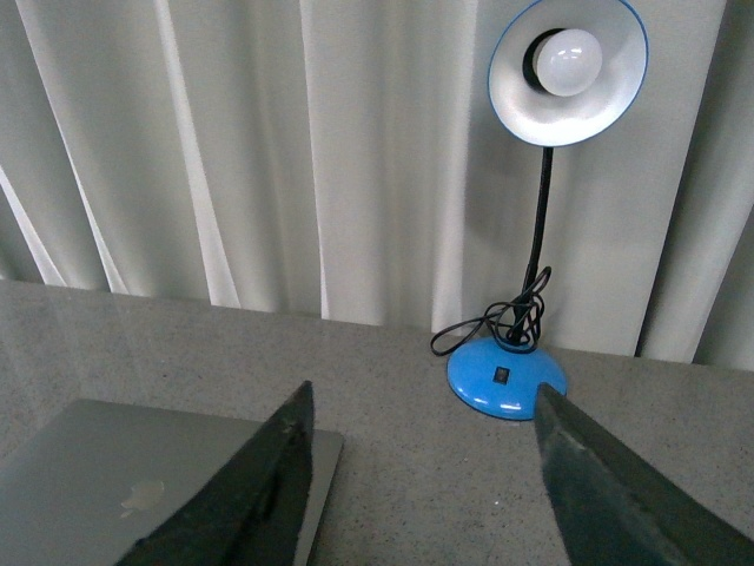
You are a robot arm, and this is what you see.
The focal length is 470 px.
How far is the white bulb at <569, 61> laterally from where the fingertips are? I need it in cm. Digits only. Use signs: + is right. 13.8
To get the tool pointing straight at the laptop at <111, 468>, which way do I go and by how much? I need it in cm. Digits only. Positive means right and down. [-25.9, 29.6]
I need the approach-axis distance from the fingertips to the laptop at <111, 468>. I need it in cm. Digits only. 21.7
What's the approach distance from the fingertips to the white bulb at <569, 61>? I need it in cm. Digits only. 31.9
Figure out if the end effector must move up or down in its own image frame to point at the white bulb at <569, 61>. up
